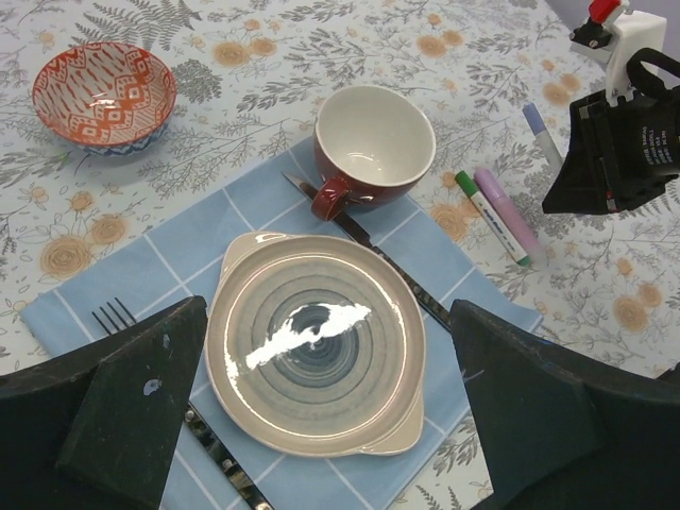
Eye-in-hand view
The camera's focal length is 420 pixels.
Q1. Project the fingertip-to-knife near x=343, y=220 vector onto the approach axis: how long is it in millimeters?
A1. 213

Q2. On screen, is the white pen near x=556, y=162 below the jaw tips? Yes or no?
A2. No.

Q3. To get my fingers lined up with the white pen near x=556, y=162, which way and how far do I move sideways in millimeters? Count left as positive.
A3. -219

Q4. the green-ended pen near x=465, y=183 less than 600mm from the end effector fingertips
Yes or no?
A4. Yes.

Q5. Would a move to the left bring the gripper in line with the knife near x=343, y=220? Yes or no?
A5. No.

